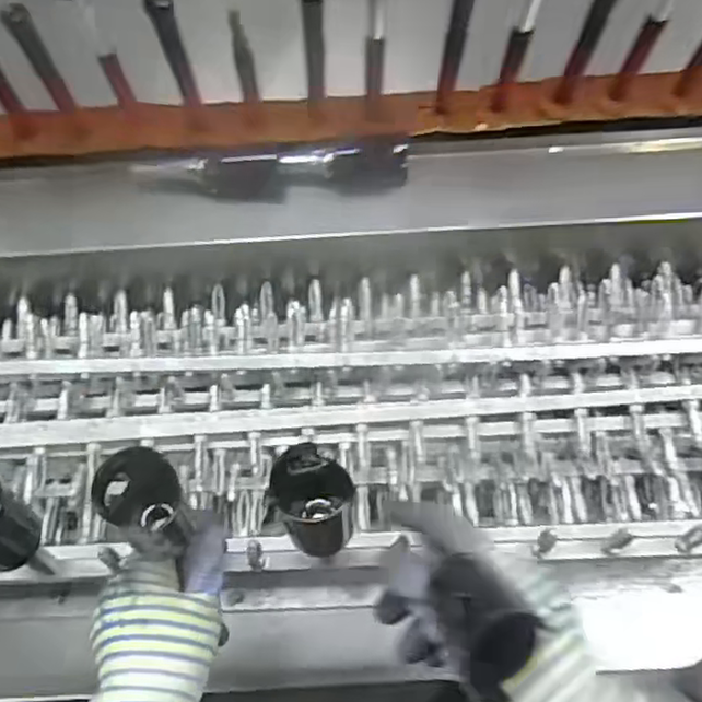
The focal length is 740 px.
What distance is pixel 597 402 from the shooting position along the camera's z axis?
2.136 feet

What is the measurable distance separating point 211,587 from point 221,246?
36.9 centimetres

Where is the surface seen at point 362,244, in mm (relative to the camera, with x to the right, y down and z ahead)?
(8, -105, 721)

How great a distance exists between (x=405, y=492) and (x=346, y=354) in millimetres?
130

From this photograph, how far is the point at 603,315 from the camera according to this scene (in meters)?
0.682

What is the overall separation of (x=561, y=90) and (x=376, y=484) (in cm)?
37.7

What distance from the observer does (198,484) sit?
2.076 feet

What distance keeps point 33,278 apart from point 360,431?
353mm

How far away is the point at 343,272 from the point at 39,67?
0.324 m

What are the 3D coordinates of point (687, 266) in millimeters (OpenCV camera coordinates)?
(322, -84, 743)

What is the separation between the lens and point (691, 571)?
0.720 metres

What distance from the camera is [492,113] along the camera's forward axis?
0.655m

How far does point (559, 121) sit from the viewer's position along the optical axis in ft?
2.161

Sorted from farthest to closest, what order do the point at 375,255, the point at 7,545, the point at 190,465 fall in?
the point at 375,255
the point at 190,465
the point at 7,545

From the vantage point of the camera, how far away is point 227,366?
0.649m

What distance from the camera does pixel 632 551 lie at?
1.634 feet

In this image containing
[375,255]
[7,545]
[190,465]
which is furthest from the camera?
[375,255]

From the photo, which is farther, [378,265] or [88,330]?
[378,265]

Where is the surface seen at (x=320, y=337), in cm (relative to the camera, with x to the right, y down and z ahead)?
(-3.1, -1.4, 68.9)

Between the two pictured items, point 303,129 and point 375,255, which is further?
point 375,255

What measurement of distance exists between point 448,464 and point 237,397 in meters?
0.197

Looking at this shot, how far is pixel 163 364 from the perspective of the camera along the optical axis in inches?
25.02

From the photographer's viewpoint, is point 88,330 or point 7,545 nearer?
point 7,545
